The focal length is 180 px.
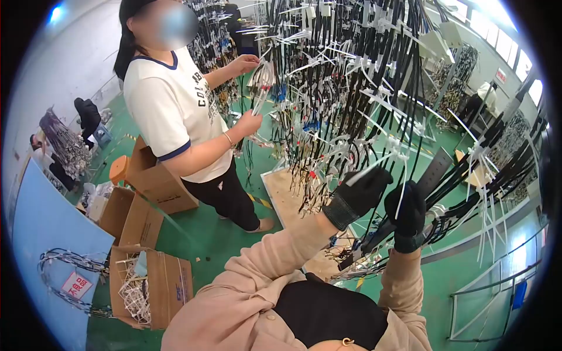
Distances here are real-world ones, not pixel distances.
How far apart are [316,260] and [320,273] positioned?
4.32 inches

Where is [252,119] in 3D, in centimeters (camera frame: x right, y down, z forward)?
(-9.8, -19.4, 62.0)

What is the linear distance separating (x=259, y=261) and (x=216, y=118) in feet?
1.847

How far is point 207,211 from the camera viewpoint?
159.0 centimetres

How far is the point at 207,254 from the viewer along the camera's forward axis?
1359 millimetres

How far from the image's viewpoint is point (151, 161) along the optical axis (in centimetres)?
118.3

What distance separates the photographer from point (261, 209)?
158.1cm

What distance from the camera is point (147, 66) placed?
1.021 feet

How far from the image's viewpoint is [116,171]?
134.2cm

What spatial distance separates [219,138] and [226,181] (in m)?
0.257

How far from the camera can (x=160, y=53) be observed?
37.9 cm

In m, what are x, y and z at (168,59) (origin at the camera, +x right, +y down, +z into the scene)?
(-0.366, -0.374, 0.419)

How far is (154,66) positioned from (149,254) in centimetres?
98.9

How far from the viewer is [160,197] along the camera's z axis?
4.275 feet

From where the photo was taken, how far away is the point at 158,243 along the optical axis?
4.122 feet

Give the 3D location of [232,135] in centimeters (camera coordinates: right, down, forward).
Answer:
(-15.1, -12.5, 56.4)
